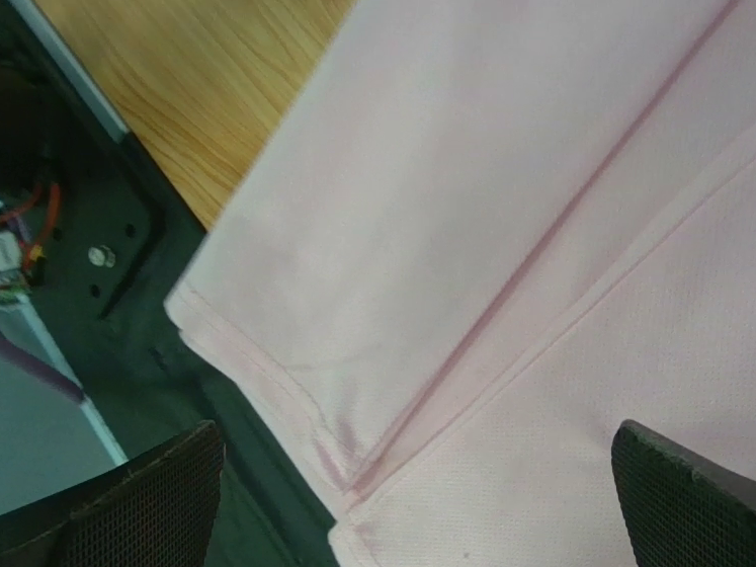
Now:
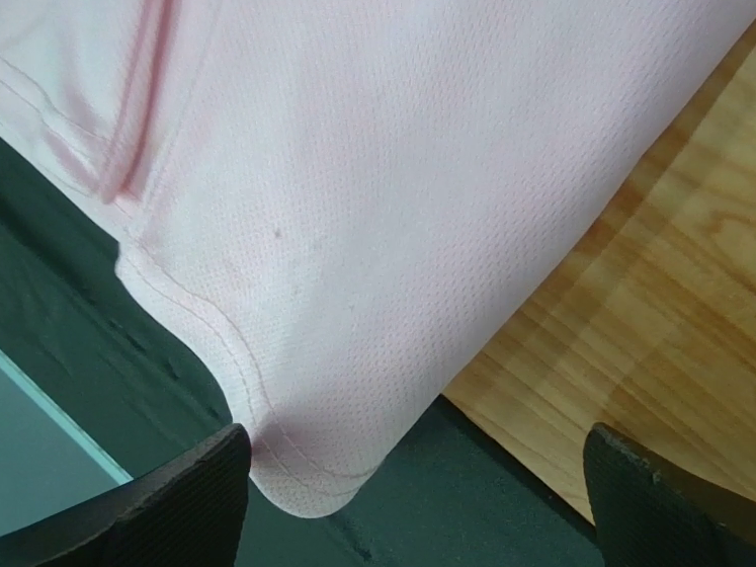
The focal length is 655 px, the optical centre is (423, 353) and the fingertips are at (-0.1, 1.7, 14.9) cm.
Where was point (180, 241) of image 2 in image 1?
[389, 536]
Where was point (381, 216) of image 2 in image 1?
out of view
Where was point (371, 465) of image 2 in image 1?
out of view
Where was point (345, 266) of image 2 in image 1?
out of view
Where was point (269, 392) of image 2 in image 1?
out of view
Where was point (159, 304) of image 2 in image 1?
out of view
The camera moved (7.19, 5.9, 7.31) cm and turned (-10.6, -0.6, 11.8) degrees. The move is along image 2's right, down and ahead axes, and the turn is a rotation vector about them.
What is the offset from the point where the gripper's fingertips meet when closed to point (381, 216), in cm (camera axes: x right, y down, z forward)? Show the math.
Match in image 1: out of view, so can't triangulate
Depth: about 14.9 cm
Right of the camera = (x - centre x) * depth / focal length = (381 - 423) * 14.9 / 655 = -1.0 cm
Down from the camera = (y - centre y) * depth / focal length = (216 - 353) * 14.9 / 655 = -3.1 cm
Offset = (right, down, depth) - fingertips = (-1.0, -3.1, 14.9) - (-0.1, 1.7, 14.9) = (-0.9, -4.8, 0.0) cm
Between the fingers? no
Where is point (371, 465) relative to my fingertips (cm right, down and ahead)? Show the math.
Match in image 1: out of view, so can't triangulate
Depth: about 15.6 cm
Right of the camera = (x - centre x) * depth / focal length = (371 - 423) * 15.6 / 655 = -1.2 cm
Down from the camera = (y - centre y) * depth / focal length = (465 - 353) * 15.6 / 655 = 2.7 cm
Offset = (right, down, depth) - fingertips = (-1.2, 2.7, 15.6) - (-0.1, 1.7, 14.9) = (-1.1, 1.0, 0.7) cm
Between the fingers? maybe
